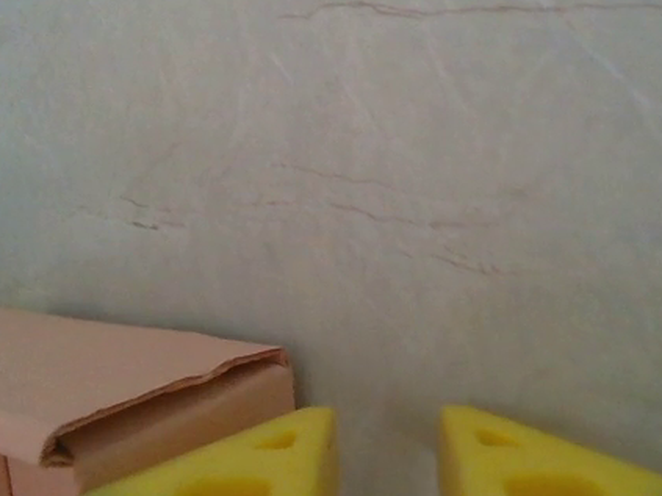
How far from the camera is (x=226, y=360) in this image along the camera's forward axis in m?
0.102

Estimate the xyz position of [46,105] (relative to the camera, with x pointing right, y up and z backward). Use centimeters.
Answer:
(-6.7, 3.4, -14.7)

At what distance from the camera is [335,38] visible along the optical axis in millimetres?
97

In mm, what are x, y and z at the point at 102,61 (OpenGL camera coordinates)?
(-49, 40, -133)

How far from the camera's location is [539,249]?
8.3cm

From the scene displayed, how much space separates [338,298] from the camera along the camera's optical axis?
0.343ft

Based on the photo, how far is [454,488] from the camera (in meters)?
0.077

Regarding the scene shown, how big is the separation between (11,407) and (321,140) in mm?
60

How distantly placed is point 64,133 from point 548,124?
11.1 cm

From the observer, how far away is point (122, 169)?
0.133 metres

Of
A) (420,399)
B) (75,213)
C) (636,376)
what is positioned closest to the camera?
(636,376)

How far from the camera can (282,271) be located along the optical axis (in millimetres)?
111

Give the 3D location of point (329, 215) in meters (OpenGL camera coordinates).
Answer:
(0.000, 0.006, -0.103)

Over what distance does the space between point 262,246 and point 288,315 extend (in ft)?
0.044

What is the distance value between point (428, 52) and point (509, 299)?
38 mm

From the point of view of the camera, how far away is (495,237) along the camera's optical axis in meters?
0.086

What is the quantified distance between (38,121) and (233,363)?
87mm

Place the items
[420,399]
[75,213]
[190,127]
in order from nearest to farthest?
[420,399]
[190,127]
[75,213]

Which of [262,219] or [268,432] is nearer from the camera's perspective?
[268,432]

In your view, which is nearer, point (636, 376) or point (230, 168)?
point (636, 376)

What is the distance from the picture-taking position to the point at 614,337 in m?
0.079

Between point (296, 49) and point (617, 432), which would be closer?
point (617, 432)

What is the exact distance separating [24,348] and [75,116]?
0.171 feet
